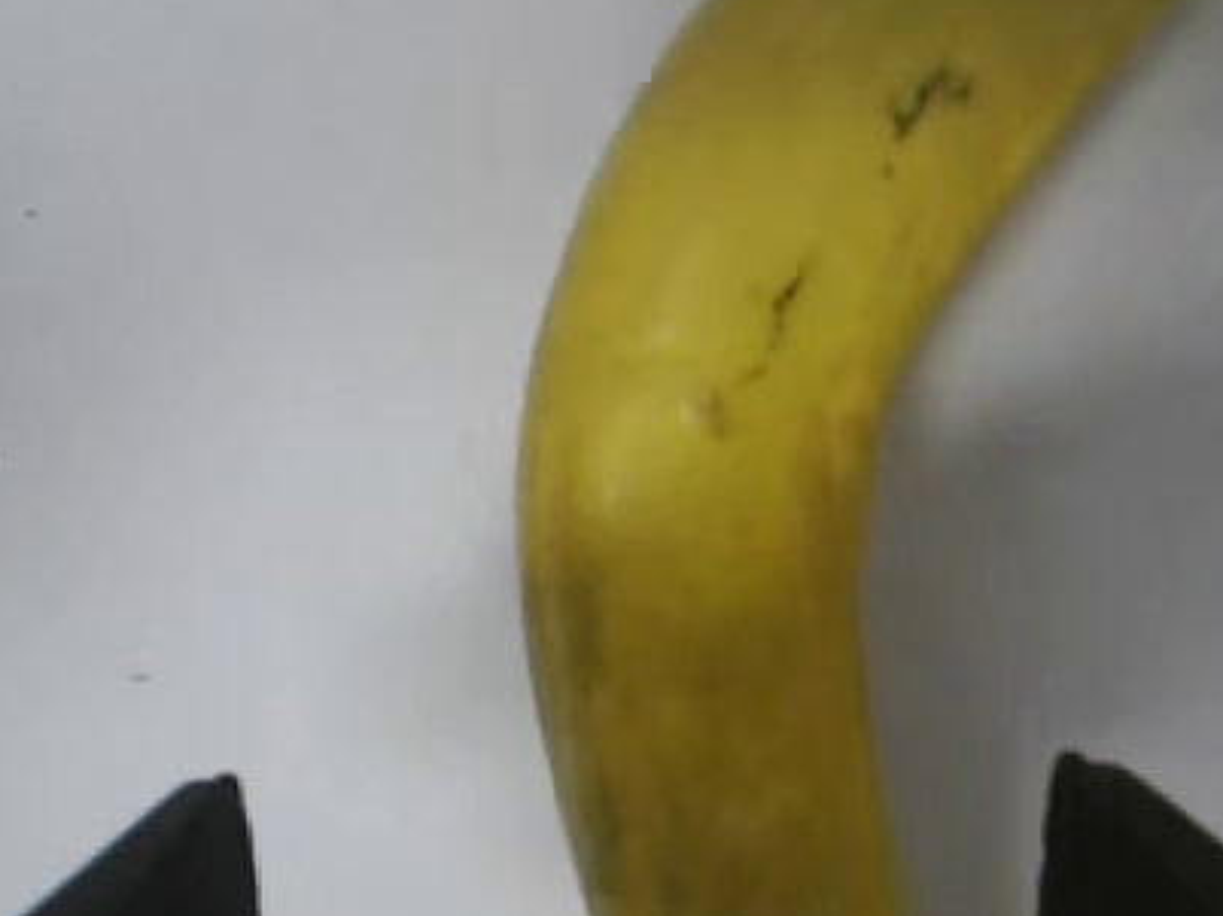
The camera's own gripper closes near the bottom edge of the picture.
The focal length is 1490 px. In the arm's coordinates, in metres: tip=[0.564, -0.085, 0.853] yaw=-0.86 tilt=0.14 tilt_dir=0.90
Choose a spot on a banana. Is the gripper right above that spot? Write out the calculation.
Banana: at (710, 588)
Spot straight below the gripper: (645, 796)
Gap right in the image ≈ 0.006 m
Gap up in the image ≈ 0.020 m
Image right, in the arm's axes = (cos(yaw), sin(yaw)) = (cos(-0.86), sin(-0.86)) = (0.652, -0.758)
Image up, in the arm's axes = (-sin(yaw), cos(yaw)) = (0.758, 0.652)
Move = gap right × image right + gap up × image up = 0.006 × (0.652, -0.758) + 0.020 × (0.758, 0.652) = (0.019, 0.008) m
Goal = tip + move = (0.564, -0.085) + (0.019, 0.008) = (0.583, -0.077) m
Distance to move = √(0.019² + 0.008²) = 0.021 m
Lined up (within 0.02 m)? 0.021 ≥ 0.02, so no
